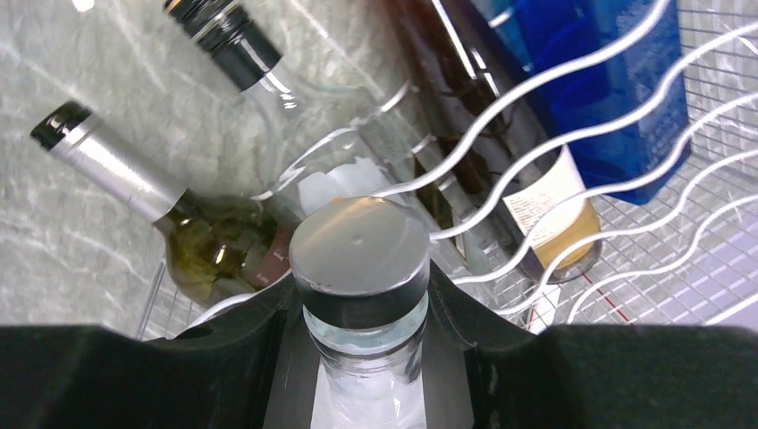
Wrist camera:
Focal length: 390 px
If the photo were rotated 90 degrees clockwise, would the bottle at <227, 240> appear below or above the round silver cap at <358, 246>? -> Above
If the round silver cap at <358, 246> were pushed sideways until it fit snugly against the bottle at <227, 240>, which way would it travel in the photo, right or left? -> Left
